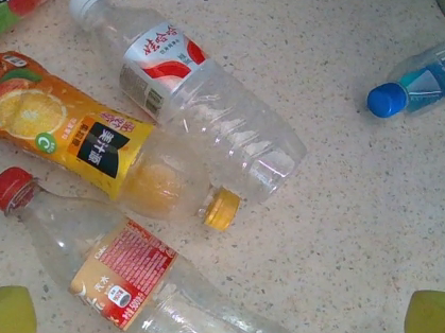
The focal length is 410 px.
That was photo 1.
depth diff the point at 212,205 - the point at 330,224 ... -0.066 m.
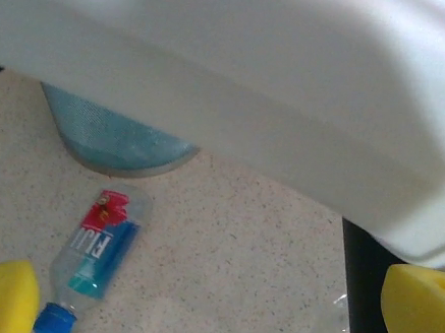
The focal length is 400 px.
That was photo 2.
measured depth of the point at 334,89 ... 0.079 m.
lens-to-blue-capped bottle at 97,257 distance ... 0.368 m.
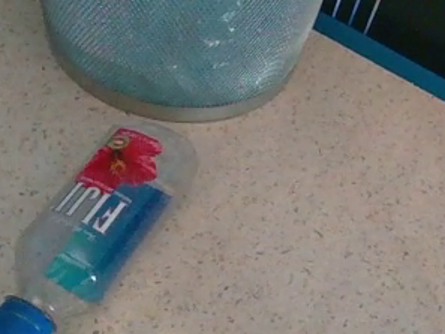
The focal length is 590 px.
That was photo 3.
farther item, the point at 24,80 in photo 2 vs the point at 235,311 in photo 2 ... The point at 24,80 in photo 2.
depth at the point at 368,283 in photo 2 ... 0.145 m.
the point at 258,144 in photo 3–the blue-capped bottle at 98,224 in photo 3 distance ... 0.165 m.
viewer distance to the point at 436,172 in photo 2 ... 0.087 m.
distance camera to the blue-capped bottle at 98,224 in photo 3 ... 0.332 m.
